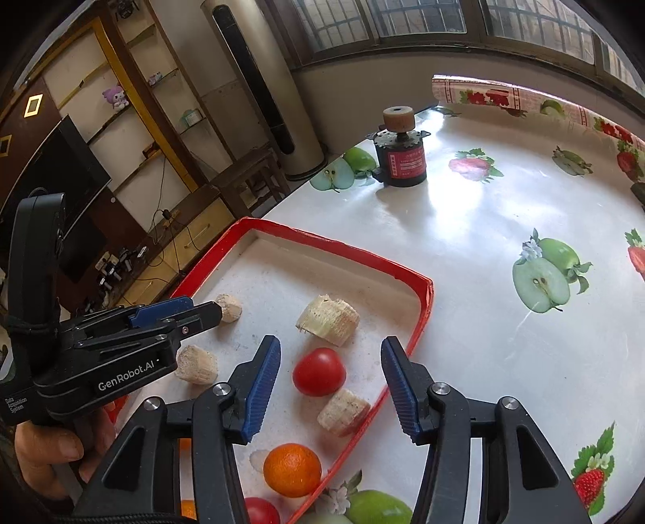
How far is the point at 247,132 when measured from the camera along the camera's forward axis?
65.50 inches

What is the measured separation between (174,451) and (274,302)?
0.161m

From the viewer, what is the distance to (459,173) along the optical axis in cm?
25.9

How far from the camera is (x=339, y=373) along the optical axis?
0.144 m

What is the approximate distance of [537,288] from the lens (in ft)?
0.494

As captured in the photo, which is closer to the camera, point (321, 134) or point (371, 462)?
point (371, 462)

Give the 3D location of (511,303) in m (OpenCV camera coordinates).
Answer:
(0.142, 0.020, 0.155)

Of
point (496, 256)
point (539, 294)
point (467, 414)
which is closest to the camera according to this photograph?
point (467, 414)

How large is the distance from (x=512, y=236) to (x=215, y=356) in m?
0.294

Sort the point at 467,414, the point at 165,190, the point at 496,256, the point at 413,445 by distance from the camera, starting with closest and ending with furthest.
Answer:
the point at 467,414
the point at 413,445
the point at 496,256
the point at 165,190

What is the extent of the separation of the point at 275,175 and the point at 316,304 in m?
1.467

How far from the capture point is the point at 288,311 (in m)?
0.204

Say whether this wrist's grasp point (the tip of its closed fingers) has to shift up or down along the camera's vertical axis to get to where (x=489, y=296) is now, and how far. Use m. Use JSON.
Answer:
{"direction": "up", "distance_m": 0.021}

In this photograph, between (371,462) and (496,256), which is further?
(496,256)

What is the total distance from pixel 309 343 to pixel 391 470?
0.364 ft

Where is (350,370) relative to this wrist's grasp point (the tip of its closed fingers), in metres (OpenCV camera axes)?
(0.014, 0.028, 0.035)

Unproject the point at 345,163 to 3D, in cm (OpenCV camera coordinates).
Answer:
(2.2, -15.0, 30.3)

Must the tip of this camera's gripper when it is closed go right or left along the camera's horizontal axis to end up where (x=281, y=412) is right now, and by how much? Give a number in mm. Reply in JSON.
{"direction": "left", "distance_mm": 35}

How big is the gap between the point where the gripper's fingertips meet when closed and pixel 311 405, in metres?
0.060

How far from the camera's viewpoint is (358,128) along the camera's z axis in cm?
158.9

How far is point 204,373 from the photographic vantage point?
0.550ft

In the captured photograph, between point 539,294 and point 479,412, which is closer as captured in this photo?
point 479,412

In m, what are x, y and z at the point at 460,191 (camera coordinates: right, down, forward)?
(0.150, -0.097, 0.241)

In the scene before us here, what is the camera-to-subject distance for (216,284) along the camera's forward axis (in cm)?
24.6

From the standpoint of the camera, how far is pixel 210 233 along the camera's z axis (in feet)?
5.158

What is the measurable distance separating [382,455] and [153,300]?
184.0 centimetres

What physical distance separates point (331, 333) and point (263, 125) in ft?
6.391
